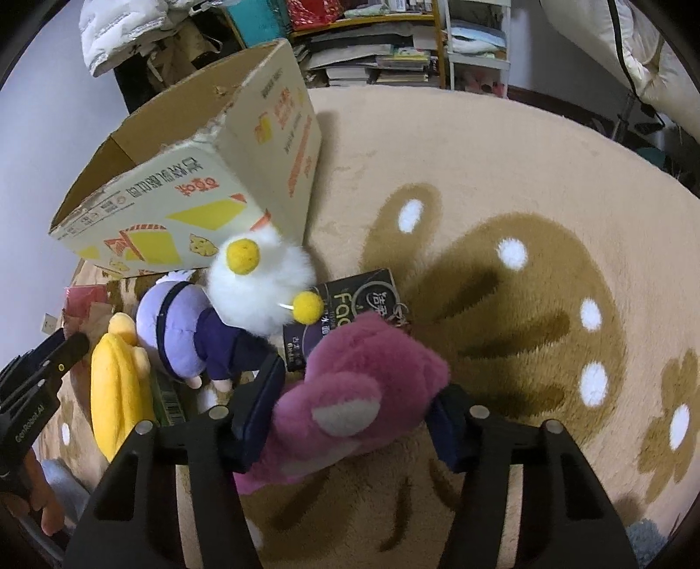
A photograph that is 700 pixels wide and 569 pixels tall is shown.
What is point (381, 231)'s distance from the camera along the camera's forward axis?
0.179 metres

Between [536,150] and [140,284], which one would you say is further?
[140,284]

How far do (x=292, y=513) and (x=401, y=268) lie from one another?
0.172 meters

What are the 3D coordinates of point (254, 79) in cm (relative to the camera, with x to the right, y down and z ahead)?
(-4.9, -11.0, 10.2)

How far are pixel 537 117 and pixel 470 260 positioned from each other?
228 mm

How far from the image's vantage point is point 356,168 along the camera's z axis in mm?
209

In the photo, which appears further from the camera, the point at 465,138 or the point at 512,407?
the point at 465,138

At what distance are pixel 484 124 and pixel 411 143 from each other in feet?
0.276

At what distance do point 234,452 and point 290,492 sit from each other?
104mm

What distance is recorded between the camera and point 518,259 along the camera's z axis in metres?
0.148

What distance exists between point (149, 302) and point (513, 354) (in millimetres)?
227

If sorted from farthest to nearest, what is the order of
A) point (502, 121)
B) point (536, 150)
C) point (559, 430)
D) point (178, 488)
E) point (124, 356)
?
point (502, 121)
point (536, 150)
point (178, 488)
point (124, 356)
point (559, 430)

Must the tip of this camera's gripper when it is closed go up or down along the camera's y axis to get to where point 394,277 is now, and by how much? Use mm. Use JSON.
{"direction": "up", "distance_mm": 45}

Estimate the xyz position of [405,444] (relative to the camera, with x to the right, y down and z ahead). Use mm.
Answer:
(30, 83, 126)

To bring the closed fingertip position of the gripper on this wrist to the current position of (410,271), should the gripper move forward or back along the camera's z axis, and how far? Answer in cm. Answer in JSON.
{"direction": "forward", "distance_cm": 3.4}

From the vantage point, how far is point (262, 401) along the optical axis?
81mm

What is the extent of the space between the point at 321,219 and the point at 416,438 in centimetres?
15.9

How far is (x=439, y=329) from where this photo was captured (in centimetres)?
14.6

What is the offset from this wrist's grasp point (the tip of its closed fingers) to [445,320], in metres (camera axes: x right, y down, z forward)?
(0.054, -0.019, 0.018)

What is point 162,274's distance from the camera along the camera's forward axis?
8.66 inches

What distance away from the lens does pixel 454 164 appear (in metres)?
0.189

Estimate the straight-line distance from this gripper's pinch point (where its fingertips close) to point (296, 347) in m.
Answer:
0.031

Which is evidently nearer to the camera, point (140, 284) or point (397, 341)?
point (397, 341)

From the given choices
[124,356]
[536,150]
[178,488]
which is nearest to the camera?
[124,356]

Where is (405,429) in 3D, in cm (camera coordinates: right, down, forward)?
(2.0, 5.0, 8.7)

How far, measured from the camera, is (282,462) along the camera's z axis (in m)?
0.080

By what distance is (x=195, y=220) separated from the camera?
0.460 feet
